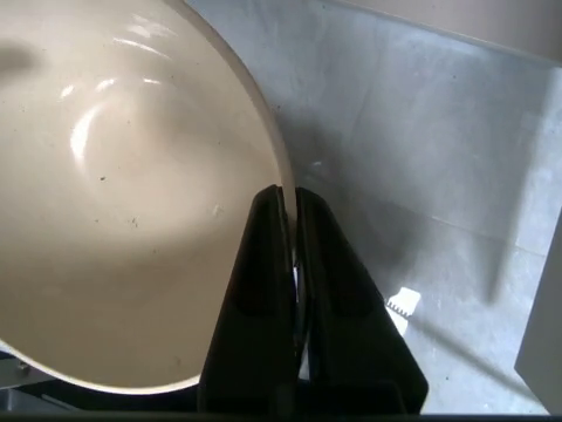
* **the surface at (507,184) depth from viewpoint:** 66.4 cm
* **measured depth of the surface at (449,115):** 64.8 cm
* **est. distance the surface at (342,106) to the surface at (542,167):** 34.5 cm
